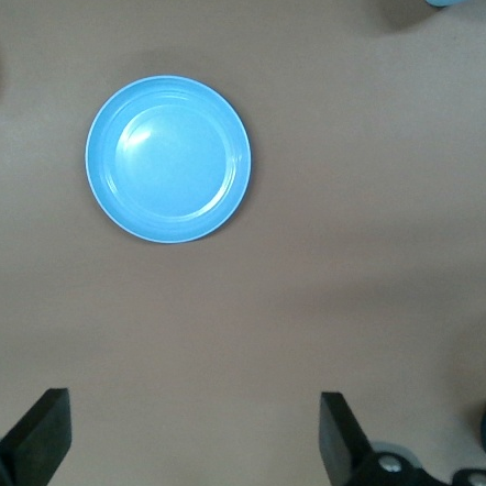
To be level with the blue plate near (x=166, y=151), the gripper must still advance 0.387 m.
In tool coordinates, the vertical delta from the gripper's pointing axis to the blue plate near (x=166, y=151) is 0.136 m up.
Relative to the jaws, the side-to-side position of the blue plate near (x=166, y=151) is 0.061 m left.
